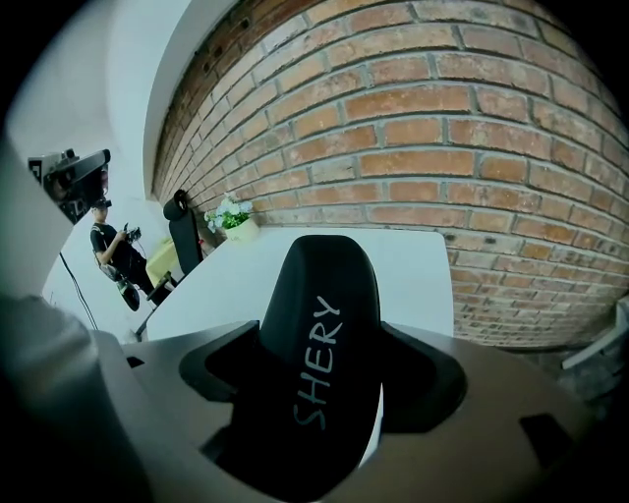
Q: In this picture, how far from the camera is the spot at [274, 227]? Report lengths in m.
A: 0.564
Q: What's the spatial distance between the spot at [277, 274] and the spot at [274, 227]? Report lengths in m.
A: 0.265
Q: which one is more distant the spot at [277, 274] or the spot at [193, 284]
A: spot at [193, 284]
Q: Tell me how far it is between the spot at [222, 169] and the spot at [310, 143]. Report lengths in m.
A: 0.409
